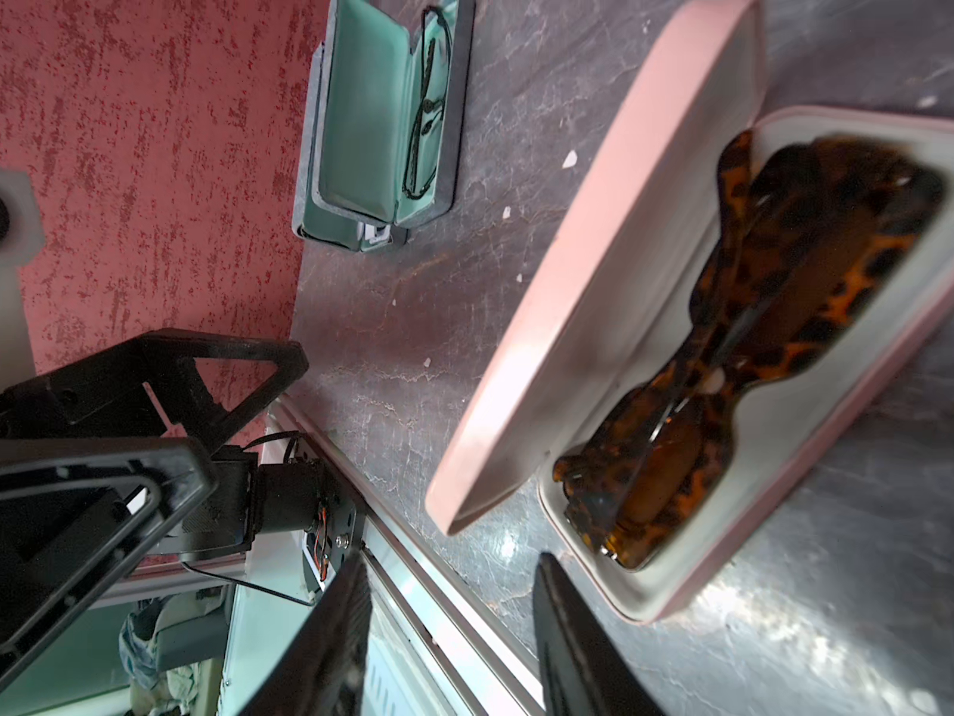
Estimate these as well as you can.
1. Sighting down the gripper, is the lid at pixel x=631, y=225 within 4 cm of that line? Answer yes or no.
No.
2. What depth would a depth sensor at the camera report for the lid at pixel x=631, y=225?
Around 10.2 cm.
3. Find the gripper-frame vertical offset from the pointing axis to the pink case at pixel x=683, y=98.
Up by 9.5 cm.
